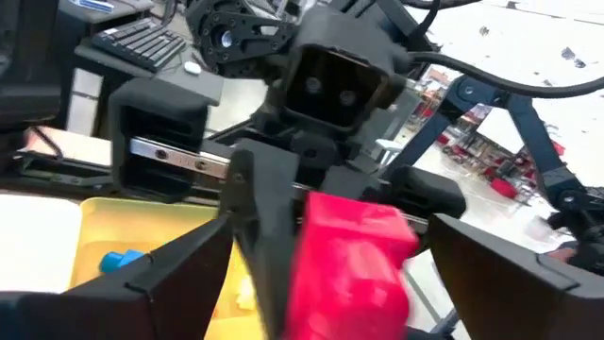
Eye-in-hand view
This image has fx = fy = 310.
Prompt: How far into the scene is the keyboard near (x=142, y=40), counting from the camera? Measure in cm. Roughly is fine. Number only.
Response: 88

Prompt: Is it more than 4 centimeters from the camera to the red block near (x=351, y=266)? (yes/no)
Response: Yes.

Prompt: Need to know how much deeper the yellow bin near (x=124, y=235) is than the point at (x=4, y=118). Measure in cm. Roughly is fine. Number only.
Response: 7

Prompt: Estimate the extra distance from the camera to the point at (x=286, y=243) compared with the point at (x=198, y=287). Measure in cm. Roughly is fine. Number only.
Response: 4

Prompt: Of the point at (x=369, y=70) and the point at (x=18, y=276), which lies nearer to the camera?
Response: point at (x=369, y=70)

